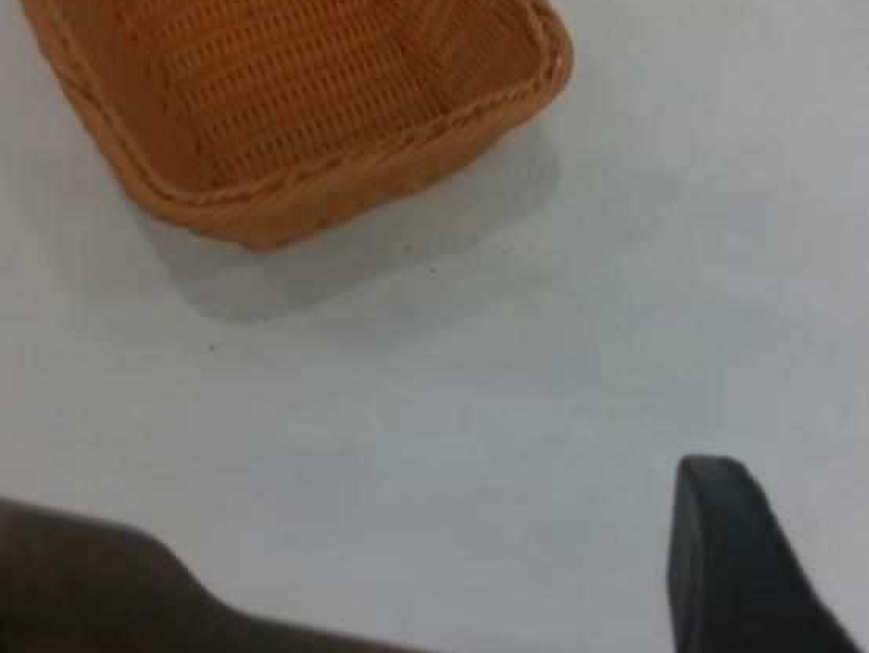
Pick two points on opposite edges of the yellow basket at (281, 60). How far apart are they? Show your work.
Real size ≈ 21.3 cm
Edge pixels: (57, 76), (570, 76)
Size in the image = 570 - 57 = 513 px
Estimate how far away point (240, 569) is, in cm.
39.8
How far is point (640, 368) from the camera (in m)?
0.44
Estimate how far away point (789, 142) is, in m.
0.50
